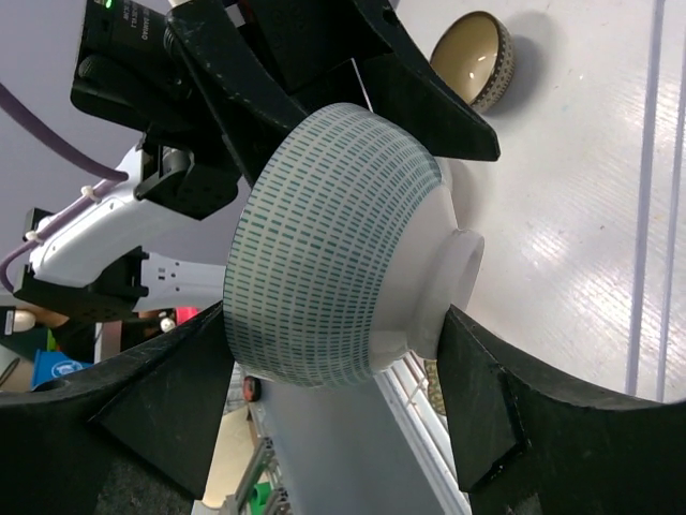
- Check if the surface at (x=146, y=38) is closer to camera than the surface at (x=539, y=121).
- yes
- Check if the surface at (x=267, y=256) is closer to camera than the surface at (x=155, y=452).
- no
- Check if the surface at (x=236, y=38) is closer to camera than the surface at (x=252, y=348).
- no
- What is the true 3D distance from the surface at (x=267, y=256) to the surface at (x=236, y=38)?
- 98 millimeters
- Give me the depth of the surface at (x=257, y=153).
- 177 millimeters
